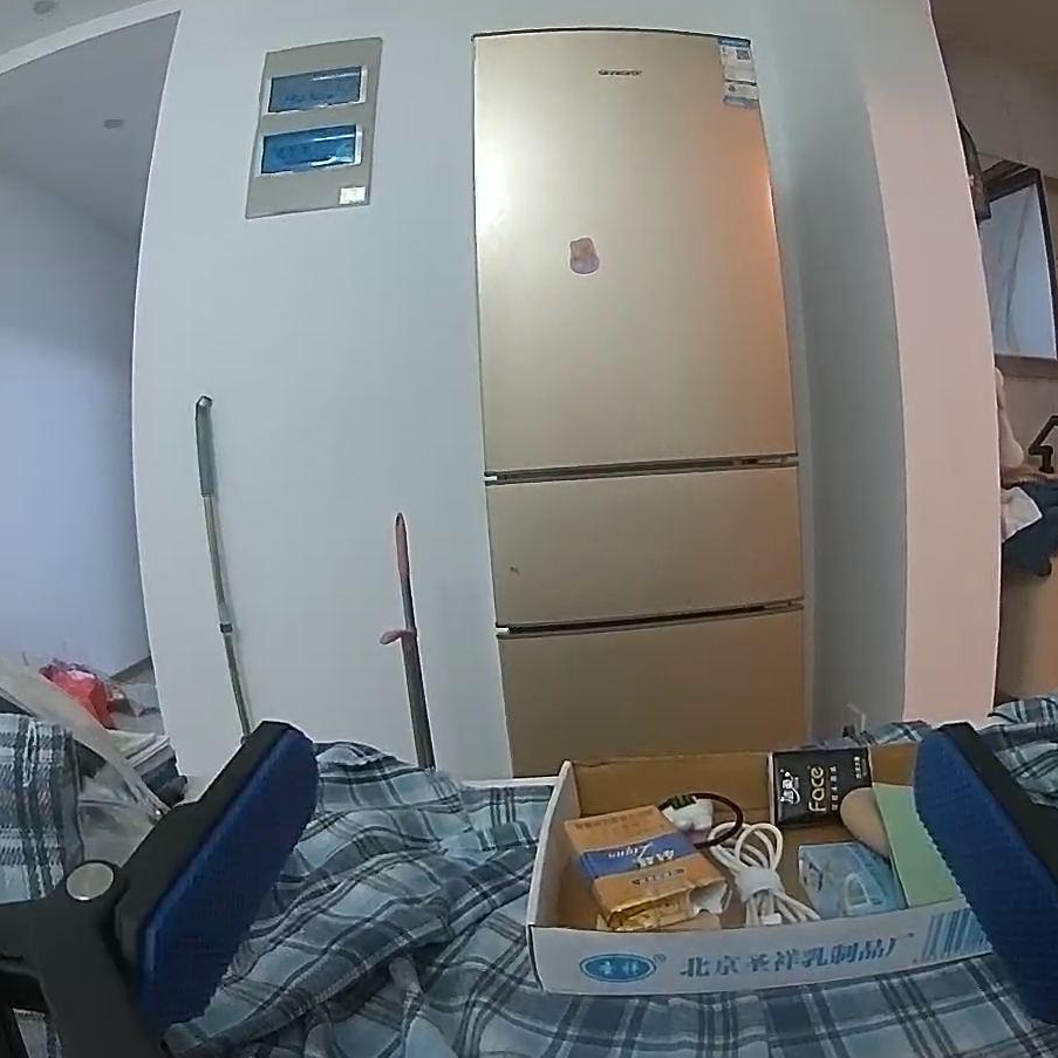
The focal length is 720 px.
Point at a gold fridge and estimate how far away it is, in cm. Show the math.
Position in the image: (627, 258)
Opposite edges: (483, 405), (790, 388)
Apparent span = sqrt((790 - 483)**2 + (405 - 388)**2) = 307 px
Physical span ~ 51.1 cm
Depth = focal length * physical span / apparent span = 720 * 51.1 / 307 = 119.8 cm
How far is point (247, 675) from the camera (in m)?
1.570
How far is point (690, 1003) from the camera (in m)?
0.257
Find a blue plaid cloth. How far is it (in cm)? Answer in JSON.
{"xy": [380, 1051], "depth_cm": 22.2}
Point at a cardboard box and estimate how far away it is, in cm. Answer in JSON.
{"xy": [581, 961], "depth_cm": 26.1}
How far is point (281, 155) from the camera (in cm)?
150.1
